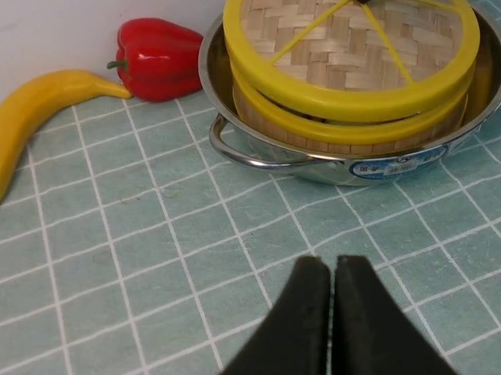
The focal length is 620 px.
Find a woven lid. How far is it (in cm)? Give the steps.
Location: (353, 61)
Edge pixels: (225, 6), (471, 67)
Span in pixels = √((471 − 225)² + (67 − 6)²) = 253 px
Physical span ≈ 21.1 cm
Distance = focal length × physical span ÷ span in pixels = 620 × 21.1 ÷ 253 = 51.7 cm
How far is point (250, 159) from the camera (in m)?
0.448
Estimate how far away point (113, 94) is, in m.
0.610
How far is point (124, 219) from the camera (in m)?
0.509
